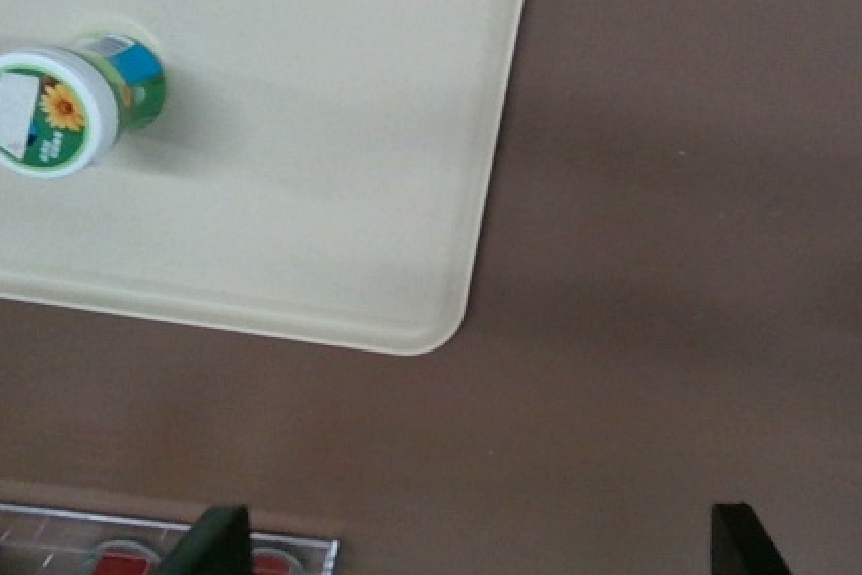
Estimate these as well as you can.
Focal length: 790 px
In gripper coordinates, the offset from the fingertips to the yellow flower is 7 inches to the left, 3 inches up and 7 inches forward.
